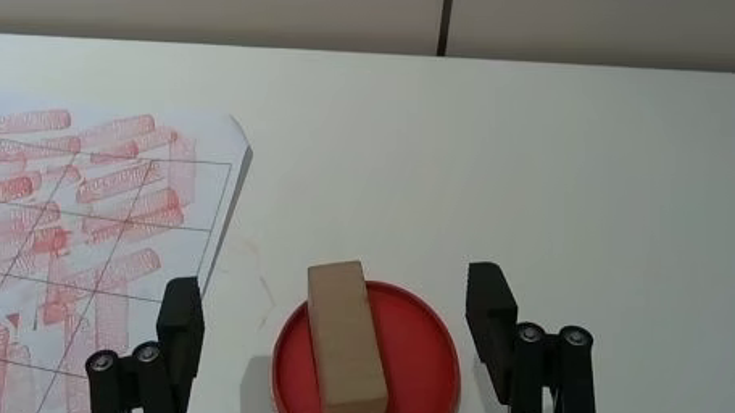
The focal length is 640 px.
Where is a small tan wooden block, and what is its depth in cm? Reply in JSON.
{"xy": [348, 368], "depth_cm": 19.0}
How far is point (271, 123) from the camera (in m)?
0.304
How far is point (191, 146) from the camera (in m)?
0.296
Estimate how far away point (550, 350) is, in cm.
14.7
